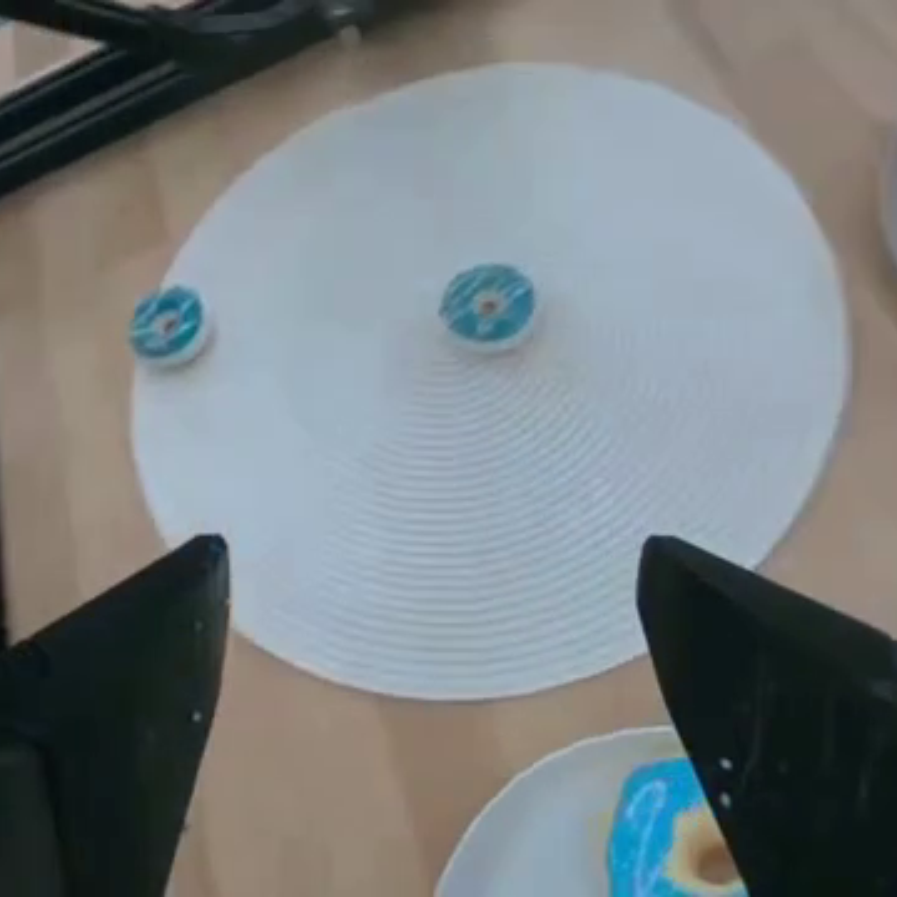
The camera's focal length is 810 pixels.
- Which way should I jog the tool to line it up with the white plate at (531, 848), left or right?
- My answer: right.
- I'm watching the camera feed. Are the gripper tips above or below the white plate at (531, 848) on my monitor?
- In the camera image, the gripper tips are above the white plate at (531, 848).
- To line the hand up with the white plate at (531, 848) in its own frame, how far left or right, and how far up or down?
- Go 0.052 m right and 0.206 m down.
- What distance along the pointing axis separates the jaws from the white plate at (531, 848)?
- About 0.148 m, forward only.
